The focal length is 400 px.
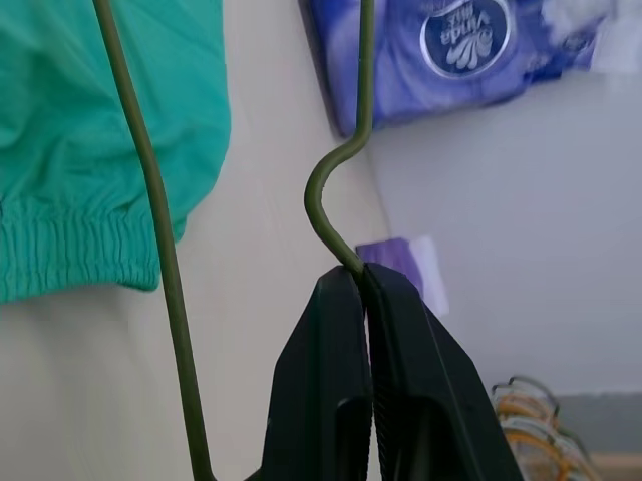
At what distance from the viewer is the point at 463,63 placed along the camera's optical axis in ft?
1.677

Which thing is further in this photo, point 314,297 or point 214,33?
point 214,33

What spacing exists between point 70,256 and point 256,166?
19.1 centimetres

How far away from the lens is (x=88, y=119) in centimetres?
14.3

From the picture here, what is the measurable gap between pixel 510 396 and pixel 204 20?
0.513 m

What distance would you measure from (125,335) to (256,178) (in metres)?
0.171

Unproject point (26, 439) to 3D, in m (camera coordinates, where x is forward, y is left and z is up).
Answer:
(0.124, 0.093, -0.062)

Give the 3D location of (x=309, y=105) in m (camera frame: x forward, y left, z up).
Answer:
(0.466, 0.012, 0.160)

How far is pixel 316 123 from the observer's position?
0.478 metres

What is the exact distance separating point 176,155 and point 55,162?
3.08 inches

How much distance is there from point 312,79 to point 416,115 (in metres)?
0.145

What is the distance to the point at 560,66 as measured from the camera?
21.90 inches

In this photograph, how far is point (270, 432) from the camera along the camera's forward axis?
59 mm

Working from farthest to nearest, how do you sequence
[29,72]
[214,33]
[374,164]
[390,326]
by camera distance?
[374,164], [214,33], [29,72], [390,326]

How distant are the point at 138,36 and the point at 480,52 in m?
0.461

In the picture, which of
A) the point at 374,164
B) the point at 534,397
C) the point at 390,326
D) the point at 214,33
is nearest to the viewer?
the point at 390,326

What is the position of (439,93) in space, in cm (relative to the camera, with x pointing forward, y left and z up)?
(51.1, -15.5, 19.1)

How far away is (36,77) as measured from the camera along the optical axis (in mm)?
128

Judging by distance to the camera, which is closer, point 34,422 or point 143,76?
point 34,422

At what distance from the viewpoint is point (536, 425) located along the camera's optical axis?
17.80 inches

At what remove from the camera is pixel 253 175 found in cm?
30.1

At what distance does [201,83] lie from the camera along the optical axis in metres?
0.239

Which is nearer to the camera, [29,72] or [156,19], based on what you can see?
[29,72]
